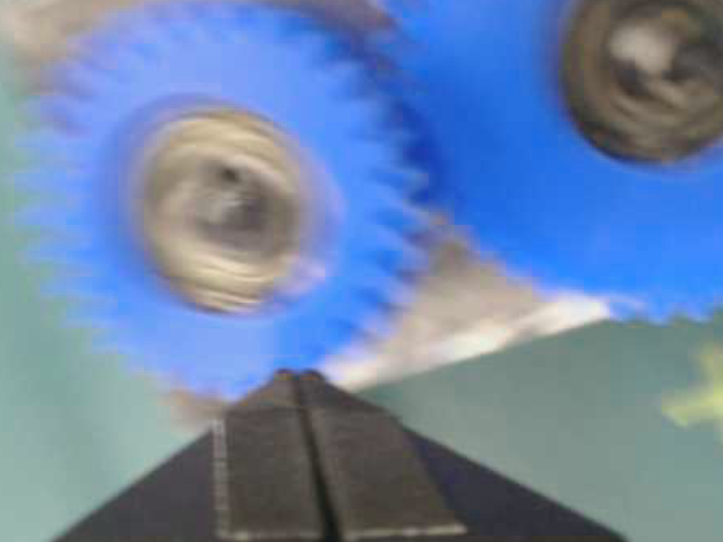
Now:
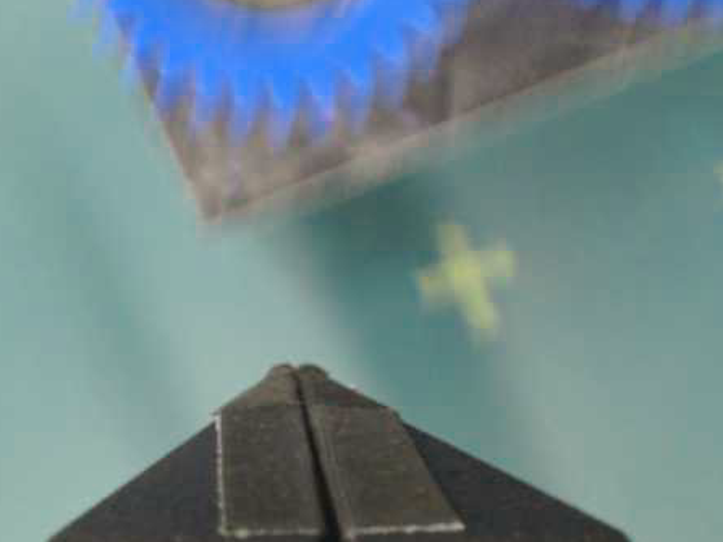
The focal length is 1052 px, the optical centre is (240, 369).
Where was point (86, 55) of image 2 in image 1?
hidden
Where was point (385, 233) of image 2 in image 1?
hidden
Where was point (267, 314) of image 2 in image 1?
hidden
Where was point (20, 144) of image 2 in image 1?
[47, 340]
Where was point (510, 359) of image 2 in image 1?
out of view
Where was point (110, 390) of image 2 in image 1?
out of view
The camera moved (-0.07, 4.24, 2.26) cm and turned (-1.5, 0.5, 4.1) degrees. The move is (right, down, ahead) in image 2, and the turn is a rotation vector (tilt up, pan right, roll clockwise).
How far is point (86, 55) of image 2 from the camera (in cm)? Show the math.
Match in image 1: hidden, so can't triangulate
Depth ≈ 24.0 cm
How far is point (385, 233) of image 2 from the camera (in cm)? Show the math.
Match in image 1: hidden, so can't triangulate
Depth ≈ 24.5 cm
